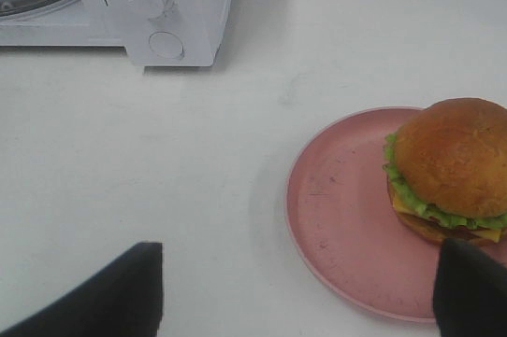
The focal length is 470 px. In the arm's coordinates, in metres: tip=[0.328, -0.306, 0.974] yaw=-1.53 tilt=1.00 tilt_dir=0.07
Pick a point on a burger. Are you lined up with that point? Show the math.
Burger: at (466, 169)
Where the gripper would land if lowered straight down: below the image
Error right in the image ≈ 0.113 m
Error up in the image ≈ 0.135 m
Image right, in the arm's axes = (cos(yaw), sin(yaw)) = (cos(-1.53), sin(-1.53)) = (0.041, -0.999)
Image up, in the arm's axes = (-sin(yaw), cos(yaw)) = (0.999, 0.041)
Move = error right * image right + error up * image up = 0.113 * (0.041, -0.999) + 0.135 * (0.999, 0.041) = (0.139, -0.107) m
Goal = tip + move = (0.328, -0.306) + (0.139, -0.107) = (0.467, -0.413) m
Distance to move = sqrt(0.139^2 + (-0.107)^2) = 0.175 m
Lined up (within 0.02 m)? 0.175 >= 0.02, so no
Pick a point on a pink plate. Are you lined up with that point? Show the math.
Pink plate: at (346, 226)
Where the gripper would land if lowered straight down: below the image
Error right in the image ≈ 0.037 m
Error up in the image ≈ 0.138 m
Image right, in the arm's axes = (cos(yaw), sin(yaw)) = (cos(-1.53), sin(-1.53)) = (0.041, -0.999)
Image up, in the arm's axes = (-sin(yaw), cos(yaw)) = (0.999, 0.041)
Move = error right * image right + error up * image up = 0.037 * (0.041, -0.999) + 0.138 * (0.999, 0.041) = (0.139, -0.031) m
Goal = tip + move = (0.328, -0.306) + (0.139, -0.031) = (0.467, -0.337) m
Distance to move = sqrt(0.139^2 + (-0.031)^2) = 0.142 m
Lined up (within 0.02 m)? 0.142 >= 0.02, so no
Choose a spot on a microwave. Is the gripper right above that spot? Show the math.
Microwave: at (141, 2)
Where the gripper would land if lowered straight down: below the image
Error right in the image ≈ -0.149 m
Error up in the image ≈ 0.331 m
Image right, in the arm's axes = (cos(yaw), sin(yaw)) = (cos(-1.53), sin(-1.53)) = (0.041, -0.999)
Image up, in the arm's axes = (-sin(yaw), cos(yaw)) = (0.999, 0.041)
Move = error right * image right + error up * image up = -0.149 * (0.041, -0.999) + 0.331 * (0.999, 0.041) = (0.325, 0.162) m
Goal = tip + move = (0.328, -0.306) + (0.325, 0.162) = (0.653, -0.144) m
Distance to move = sqrt(0.325^2 + 0.162^2) = 0.363 m
Lined up (within 0.02 m)? 0.363 >= 0.02, so no
